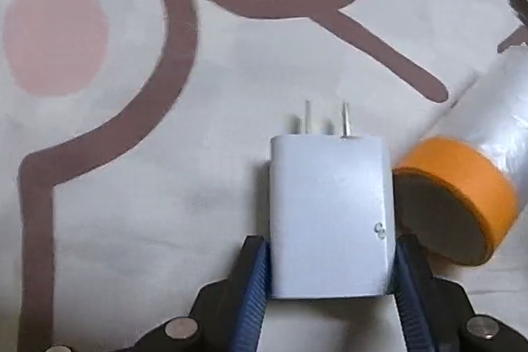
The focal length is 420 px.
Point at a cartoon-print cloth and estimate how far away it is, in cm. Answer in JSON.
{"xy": [57, 97], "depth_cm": 11.5}
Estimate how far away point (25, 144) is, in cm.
10.8
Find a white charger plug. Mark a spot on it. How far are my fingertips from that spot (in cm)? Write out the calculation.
Where the fingertips would meet: at (326, 251), depth ≈ 13.1 cm
White charger plug: at (328, 214), depth ≈ 11.3 cm
Ahead = object depth - fingertip depth = 11.3 - 13.1 = -1.8 cm
Right of the fingertips ≈ 0.1 cm
Down from the fingertips ≈ -1.5 cm
Straight-line distance = sqrt(ahead^2 + right^2 + down^2) = sqrt((-1.8)^2 + 0.1^2 + (-1.5)^2) = 2.3 cm
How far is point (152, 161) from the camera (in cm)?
12.2
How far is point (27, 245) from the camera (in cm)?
10.1
